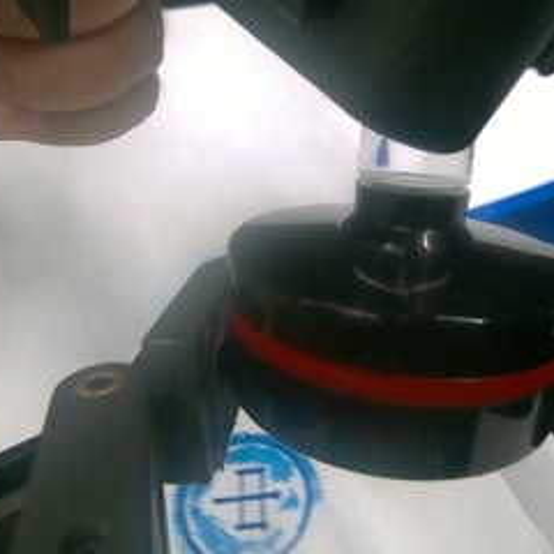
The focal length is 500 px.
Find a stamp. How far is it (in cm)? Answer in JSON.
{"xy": [241, 513], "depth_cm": 15.1}
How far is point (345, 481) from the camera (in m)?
0.159
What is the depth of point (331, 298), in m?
0.064
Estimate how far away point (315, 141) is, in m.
0.285
